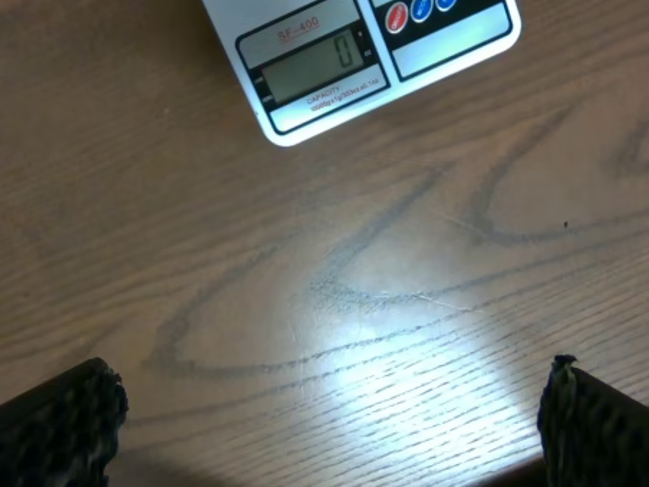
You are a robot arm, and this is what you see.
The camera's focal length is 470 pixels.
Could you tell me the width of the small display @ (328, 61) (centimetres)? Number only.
1.9
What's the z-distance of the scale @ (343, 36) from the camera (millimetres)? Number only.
245
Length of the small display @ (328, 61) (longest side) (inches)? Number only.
2.0
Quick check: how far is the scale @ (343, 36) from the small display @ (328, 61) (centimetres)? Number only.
1.5
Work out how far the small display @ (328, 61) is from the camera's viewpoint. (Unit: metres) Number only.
0.247
